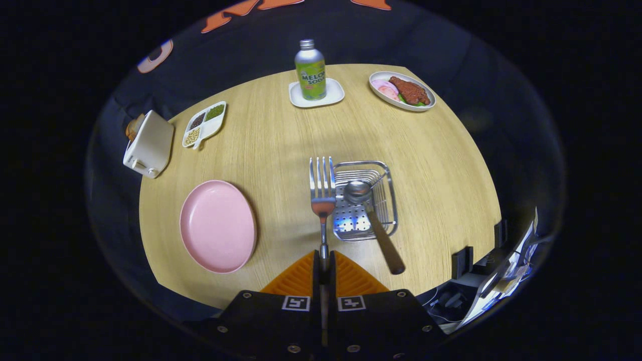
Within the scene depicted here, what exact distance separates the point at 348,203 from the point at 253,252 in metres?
0.20

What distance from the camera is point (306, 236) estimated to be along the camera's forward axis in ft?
0.88

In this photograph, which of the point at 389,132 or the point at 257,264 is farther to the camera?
the point at 389,132

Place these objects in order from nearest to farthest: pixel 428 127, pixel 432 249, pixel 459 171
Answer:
pixel 432 249 < pixel 459 171 < pixel 428 127

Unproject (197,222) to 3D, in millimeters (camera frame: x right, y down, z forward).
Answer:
(-279, 90, 274)

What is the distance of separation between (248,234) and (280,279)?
0.683 ft

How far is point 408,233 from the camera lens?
25.9 cm

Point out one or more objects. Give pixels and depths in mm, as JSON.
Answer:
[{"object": "holder", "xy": [365, 200], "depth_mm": 273}]

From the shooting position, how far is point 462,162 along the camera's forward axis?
29.1cm

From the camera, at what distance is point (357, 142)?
1.051 ft

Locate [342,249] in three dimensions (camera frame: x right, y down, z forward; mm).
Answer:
(30, 120, 257)

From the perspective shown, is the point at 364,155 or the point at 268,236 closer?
the point at 268,236

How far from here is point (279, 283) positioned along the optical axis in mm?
86

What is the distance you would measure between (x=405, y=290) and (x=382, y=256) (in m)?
0.21

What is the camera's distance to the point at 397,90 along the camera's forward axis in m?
0.36

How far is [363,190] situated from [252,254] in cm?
23.4

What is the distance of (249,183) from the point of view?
307 mm

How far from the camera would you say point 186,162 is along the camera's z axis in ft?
1.11
